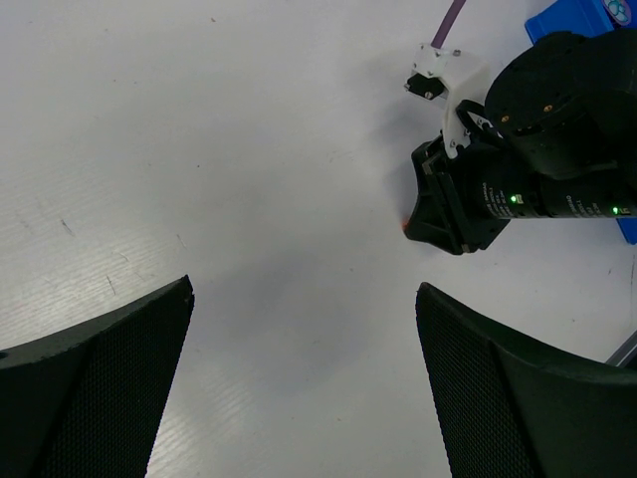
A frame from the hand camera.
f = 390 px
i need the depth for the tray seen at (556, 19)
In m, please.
0.467 m.
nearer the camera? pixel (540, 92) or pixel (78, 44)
Pixel (540, 92).
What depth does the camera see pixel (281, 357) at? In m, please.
0.353 m.
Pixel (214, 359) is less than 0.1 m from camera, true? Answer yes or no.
No.
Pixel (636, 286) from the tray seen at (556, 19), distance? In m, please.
0.368 m.
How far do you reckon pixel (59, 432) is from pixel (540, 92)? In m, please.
0.232 m.
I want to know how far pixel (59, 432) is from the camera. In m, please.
0.074 m.
